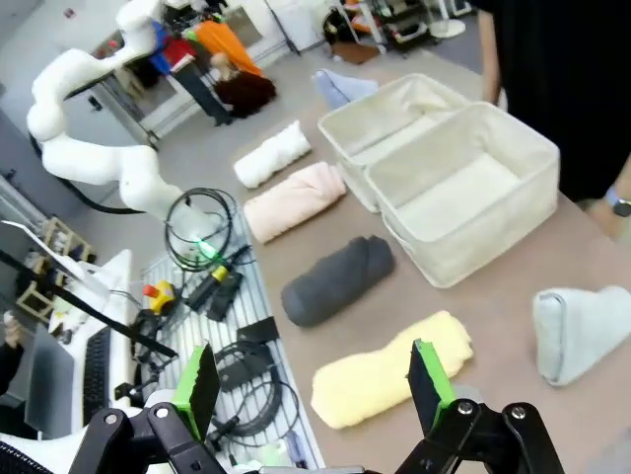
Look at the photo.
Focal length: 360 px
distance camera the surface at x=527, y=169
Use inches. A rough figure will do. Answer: ~22 inches
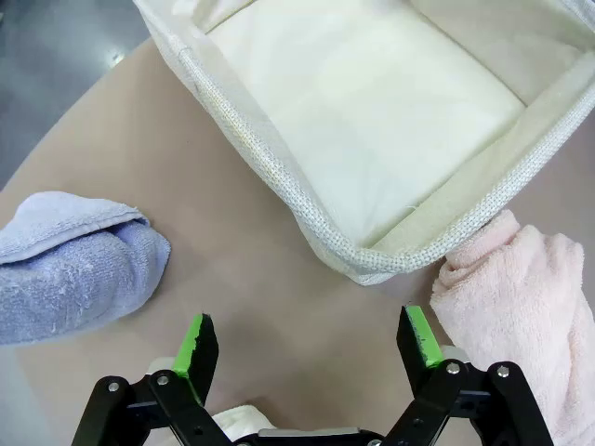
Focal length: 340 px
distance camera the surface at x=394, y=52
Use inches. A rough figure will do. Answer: ~10 inches
